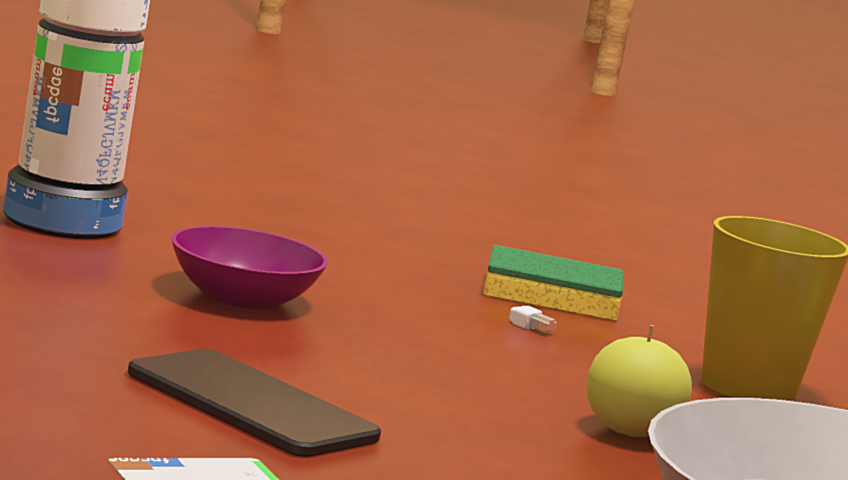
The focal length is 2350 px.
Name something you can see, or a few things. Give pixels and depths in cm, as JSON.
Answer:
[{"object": "can", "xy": [63, 207], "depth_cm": 163.0}, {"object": "phone", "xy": [255, 402], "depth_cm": 134.3}]

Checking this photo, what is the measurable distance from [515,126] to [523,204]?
346 millimetres

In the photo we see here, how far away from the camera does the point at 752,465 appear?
1385 mm

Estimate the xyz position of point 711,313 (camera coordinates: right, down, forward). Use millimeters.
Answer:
(191, 49, 1560)

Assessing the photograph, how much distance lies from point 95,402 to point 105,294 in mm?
215

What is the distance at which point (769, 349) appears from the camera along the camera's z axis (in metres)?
1.538

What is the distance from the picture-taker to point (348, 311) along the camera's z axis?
158.9 centimetres

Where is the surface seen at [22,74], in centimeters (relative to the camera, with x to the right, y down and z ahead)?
(-36.8, -15.2, 215.5)

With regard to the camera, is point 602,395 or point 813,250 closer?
point 602,395

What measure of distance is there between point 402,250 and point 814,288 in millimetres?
368

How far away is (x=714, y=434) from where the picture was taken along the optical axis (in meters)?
1.374

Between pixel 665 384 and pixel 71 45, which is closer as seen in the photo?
pixel 665 384

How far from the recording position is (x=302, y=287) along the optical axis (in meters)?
1.547

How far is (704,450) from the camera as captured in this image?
1.364 metres

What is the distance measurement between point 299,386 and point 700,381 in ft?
1.012

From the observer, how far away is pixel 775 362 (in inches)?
60.72

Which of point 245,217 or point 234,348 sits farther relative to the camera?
point 245,217

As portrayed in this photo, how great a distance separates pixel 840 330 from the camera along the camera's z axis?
1.780 m
